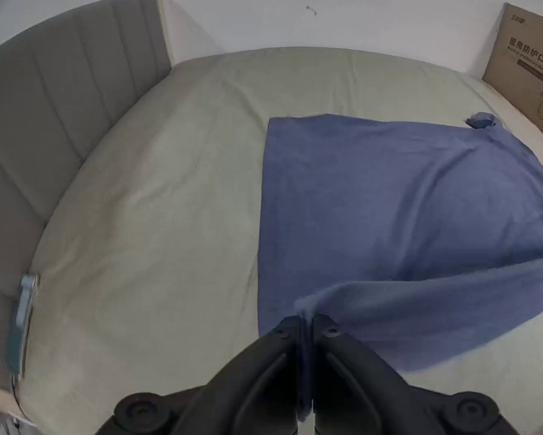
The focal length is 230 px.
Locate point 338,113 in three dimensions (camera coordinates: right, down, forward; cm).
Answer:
(12.0, -19.6, 39.1)

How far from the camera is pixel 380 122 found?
36.9 centimetres

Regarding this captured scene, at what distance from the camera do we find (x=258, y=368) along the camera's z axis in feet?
0.222

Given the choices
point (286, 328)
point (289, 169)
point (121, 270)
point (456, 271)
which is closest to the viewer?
point (286, 328)

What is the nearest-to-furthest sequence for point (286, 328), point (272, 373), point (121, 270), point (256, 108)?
1. point (272, 373)
2. point (286, 328)
3. point (121, 270)
4. point (256, 108)

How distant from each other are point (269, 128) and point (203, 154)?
0.380ft

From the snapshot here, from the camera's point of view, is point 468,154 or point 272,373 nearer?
point 272,373

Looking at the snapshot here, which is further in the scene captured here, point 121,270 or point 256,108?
point 256,108

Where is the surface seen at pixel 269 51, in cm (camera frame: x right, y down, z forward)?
(-3.0, -63.7, 74.4)

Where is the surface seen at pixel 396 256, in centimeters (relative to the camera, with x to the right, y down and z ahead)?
(12.8, 4.0, 21.1)

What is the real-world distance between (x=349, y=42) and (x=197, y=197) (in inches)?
36.42

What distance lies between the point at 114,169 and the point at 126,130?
0.514 ft

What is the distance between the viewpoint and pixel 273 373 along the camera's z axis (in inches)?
2.69

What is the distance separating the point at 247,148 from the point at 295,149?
0.074 metres

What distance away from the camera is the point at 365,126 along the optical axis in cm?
35.8

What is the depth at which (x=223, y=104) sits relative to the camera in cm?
45.3

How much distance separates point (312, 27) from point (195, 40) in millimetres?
476

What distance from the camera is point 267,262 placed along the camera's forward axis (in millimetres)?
227

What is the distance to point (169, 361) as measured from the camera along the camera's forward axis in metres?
0.179

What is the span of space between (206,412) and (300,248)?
193 millimetres

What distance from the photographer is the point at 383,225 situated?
9.30 inches

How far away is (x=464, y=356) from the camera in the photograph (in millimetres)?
140
